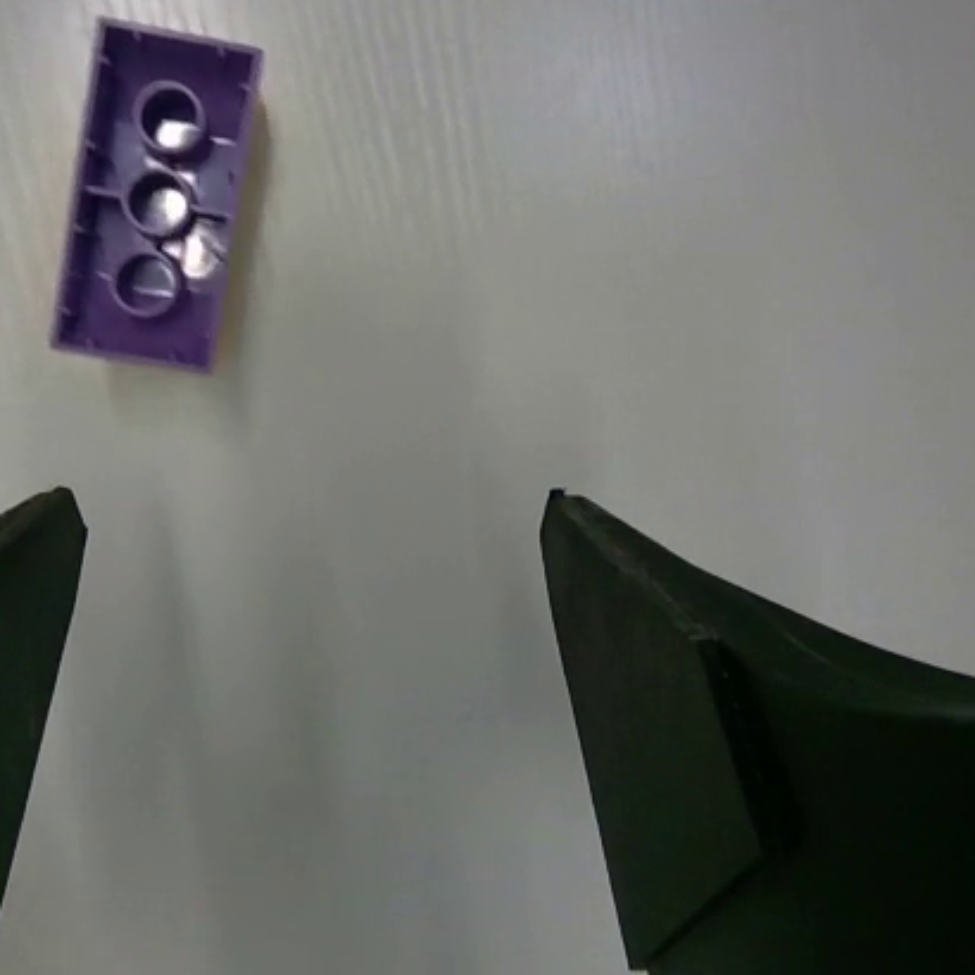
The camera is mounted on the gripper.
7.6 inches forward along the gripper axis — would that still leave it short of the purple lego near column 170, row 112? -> No
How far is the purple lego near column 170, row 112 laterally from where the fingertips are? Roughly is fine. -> Left: 3 centimeters
